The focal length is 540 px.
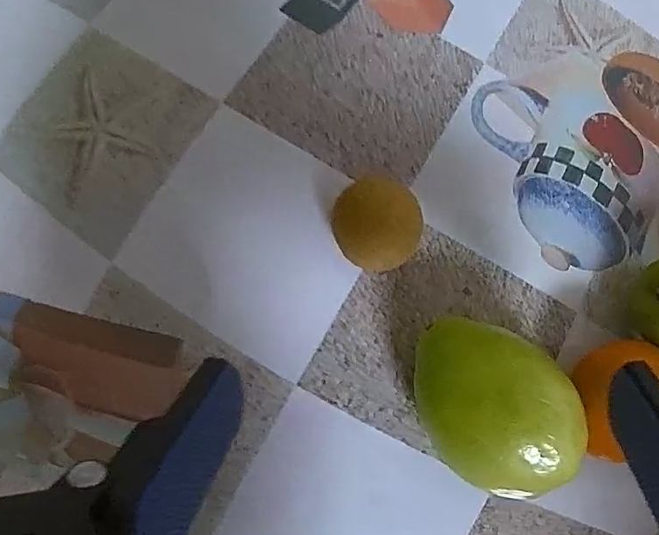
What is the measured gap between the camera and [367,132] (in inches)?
6.49

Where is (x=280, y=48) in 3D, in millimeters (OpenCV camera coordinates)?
(-18, -72, 169)

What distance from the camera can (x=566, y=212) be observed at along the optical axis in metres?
0.16

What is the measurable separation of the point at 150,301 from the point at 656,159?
7.07 inches

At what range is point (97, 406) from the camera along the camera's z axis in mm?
147

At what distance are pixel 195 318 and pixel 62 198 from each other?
6.0 cm

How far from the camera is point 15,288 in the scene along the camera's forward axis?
152mm

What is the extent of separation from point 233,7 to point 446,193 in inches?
3.91

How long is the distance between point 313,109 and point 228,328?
0.07 m

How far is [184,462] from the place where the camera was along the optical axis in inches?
3.49

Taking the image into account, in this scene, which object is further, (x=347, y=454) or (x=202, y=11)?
(x=202, y=11)

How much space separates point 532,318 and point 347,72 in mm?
99

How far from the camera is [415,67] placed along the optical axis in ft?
0.56

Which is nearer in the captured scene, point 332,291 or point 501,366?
point 501,366

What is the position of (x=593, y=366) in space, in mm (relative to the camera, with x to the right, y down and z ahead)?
(72, 29, 134)

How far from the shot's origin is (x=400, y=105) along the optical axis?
167mm

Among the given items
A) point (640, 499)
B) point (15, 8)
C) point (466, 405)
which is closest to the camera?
point (466, 405)

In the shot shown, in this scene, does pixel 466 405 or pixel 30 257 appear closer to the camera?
pixel 466 405

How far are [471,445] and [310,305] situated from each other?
0.200 feet

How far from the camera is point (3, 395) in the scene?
146 mm

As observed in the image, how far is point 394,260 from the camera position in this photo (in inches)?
5.68

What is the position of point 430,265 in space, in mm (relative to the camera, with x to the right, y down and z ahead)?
(30, 0, 158)

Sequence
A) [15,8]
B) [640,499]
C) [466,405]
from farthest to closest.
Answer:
[15,8] > [640,499] > [466,405]
